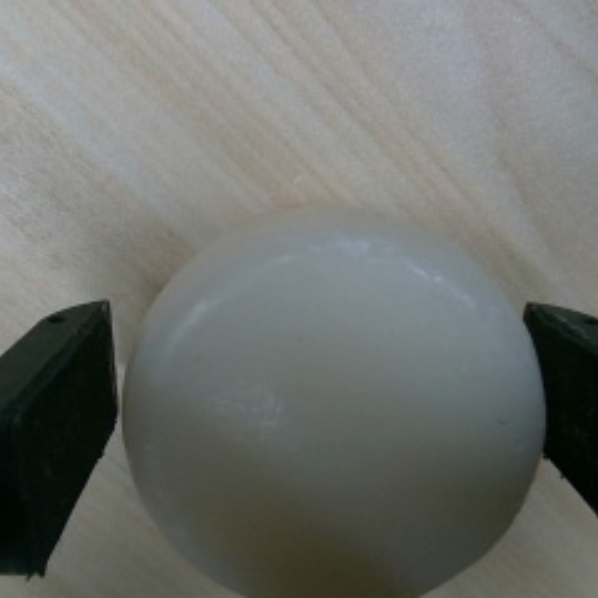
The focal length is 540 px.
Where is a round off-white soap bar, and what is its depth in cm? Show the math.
Position in the image: (332, 397)
Edge pixels: (123, 403), (541, 403)
Apparent size = 541 - 123 = 418 px
Physical size ~ 6.2 cm
Depth = focal length * physical size / apparent size = 540 * 6.2 / 418 = 8.0 cm
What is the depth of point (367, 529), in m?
0.08
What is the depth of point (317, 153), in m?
0.10
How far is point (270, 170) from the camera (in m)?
0.10
